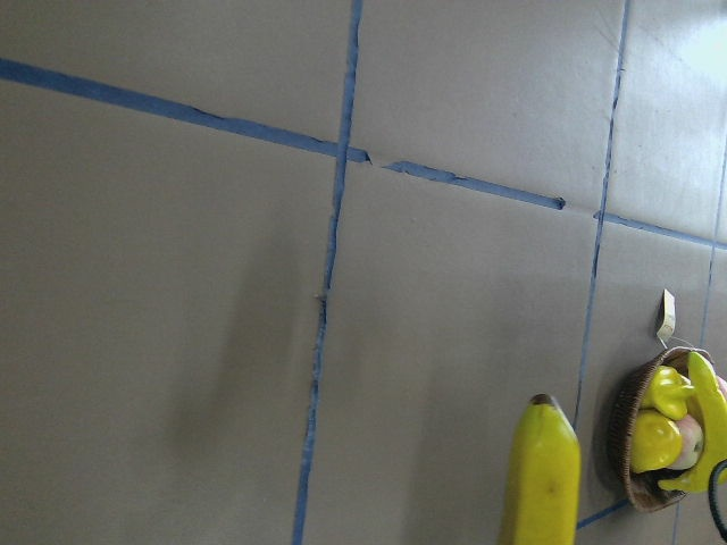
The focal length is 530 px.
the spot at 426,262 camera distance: 45.5 cm
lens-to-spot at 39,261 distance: 27.3 cm
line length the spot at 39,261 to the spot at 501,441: 45.6 cm
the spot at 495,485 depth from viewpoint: 55.4 cm
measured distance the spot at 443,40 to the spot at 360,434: 33.3 cm
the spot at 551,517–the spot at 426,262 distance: 24.3 cm
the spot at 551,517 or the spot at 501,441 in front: The spot at 551,517
